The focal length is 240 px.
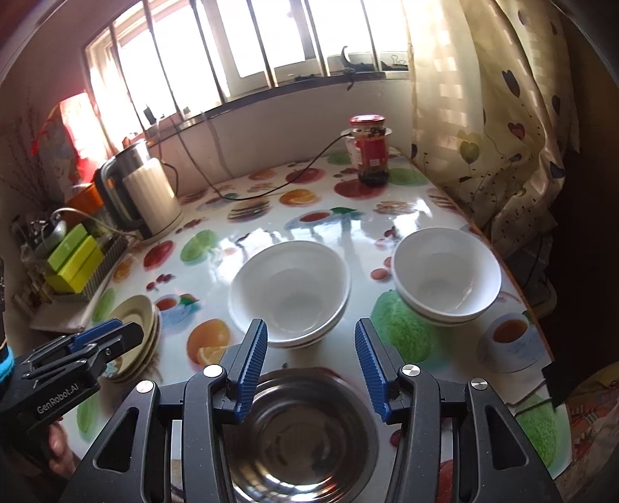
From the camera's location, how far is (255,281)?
234mm

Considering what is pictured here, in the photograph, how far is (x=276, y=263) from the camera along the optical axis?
0.239m

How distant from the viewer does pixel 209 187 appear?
25.89 inches

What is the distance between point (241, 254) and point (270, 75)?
48.0 centimetres

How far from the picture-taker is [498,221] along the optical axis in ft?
1.321

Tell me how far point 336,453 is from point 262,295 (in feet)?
0.543

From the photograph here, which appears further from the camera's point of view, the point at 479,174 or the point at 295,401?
the point at 479,174

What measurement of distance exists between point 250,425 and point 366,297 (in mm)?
182

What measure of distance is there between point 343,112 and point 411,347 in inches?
22.85

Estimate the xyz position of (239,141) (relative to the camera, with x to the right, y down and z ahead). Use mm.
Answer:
(-195, -340, 583)

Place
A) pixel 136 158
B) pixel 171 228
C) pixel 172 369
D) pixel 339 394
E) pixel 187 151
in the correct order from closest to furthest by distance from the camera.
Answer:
pixel 339 394
pixel 172 369
pixel 136 158
pixel 171 228
pixel 187 151

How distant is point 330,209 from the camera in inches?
16.06

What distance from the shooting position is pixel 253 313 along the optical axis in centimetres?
22.0

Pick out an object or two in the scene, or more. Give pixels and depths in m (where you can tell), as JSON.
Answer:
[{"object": "steel bowl", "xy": [302, 433], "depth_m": 0.167}, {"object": "curtain", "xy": [503, 115]}, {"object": "red-lidded jar", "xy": [369, 149], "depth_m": 0.390}]

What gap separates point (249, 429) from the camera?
170 millimetres

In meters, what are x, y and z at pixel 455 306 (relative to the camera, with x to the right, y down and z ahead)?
(0.157, 0.046, 0.216)

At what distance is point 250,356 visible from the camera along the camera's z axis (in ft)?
0.282

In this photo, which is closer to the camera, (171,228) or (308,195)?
(308,195)
